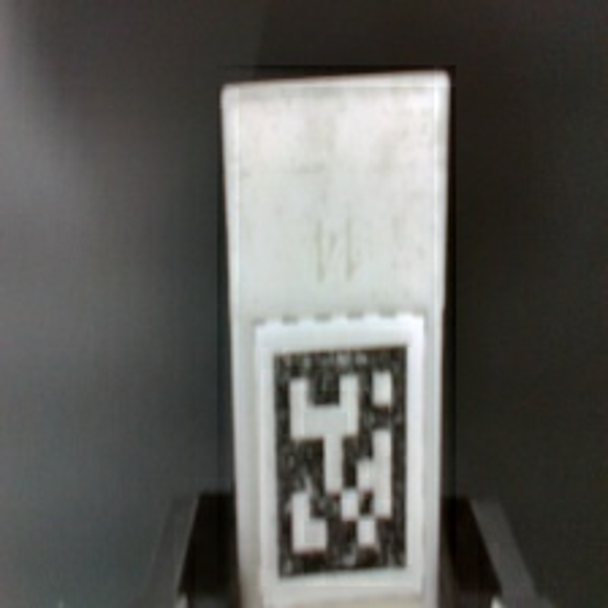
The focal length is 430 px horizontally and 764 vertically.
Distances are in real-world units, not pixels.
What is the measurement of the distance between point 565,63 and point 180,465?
12.7 centimetres

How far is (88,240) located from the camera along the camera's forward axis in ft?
0.38

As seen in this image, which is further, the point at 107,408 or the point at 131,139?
the point at 107,408

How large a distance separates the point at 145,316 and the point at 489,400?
0.353 feet

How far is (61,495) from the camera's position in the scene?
0.454 ft

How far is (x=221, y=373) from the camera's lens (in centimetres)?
12.9

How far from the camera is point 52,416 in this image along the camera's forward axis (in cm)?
12.9

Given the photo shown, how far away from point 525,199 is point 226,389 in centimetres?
9.1

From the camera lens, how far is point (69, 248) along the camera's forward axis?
11.5 cm

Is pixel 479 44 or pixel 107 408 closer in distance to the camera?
pixel 479 44

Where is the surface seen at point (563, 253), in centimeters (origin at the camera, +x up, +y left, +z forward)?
(0.7, -7.4, 12.4)

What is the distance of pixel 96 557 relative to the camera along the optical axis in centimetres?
14.8

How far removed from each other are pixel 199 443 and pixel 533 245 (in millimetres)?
105

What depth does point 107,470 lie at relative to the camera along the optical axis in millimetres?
137

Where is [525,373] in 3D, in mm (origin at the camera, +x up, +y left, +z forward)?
(-13, -69, 137)

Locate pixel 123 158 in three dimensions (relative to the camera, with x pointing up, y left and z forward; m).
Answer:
(0.020, 0.047, 0.110)

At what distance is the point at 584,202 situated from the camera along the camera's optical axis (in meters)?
0.12

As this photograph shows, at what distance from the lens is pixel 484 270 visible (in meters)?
0.12
